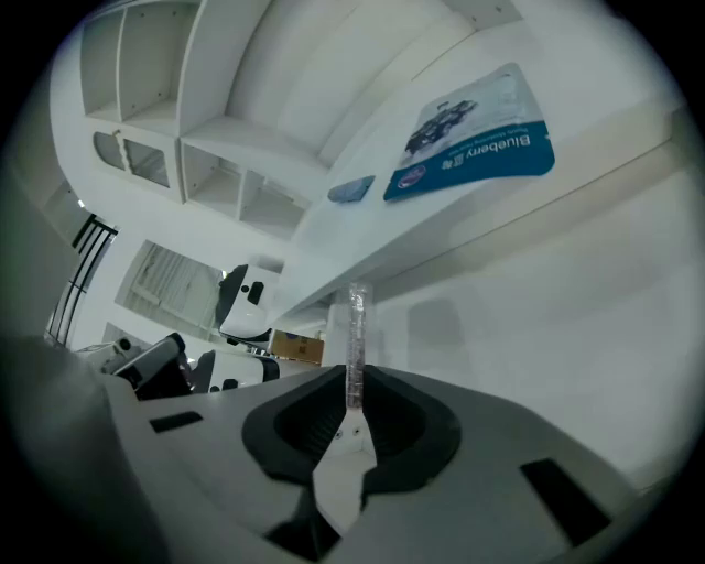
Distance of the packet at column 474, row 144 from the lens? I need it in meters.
around 0.068 meters
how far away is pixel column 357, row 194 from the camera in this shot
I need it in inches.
around 7.4 inches
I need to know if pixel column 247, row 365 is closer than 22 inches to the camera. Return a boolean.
false
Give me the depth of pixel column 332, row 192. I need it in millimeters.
around 250 millimeters
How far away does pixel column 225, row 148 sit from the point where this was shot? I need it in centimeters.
around 33.7 centimeters
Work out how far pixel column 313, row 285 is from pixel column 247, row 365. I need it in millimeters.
around 981 millimeters
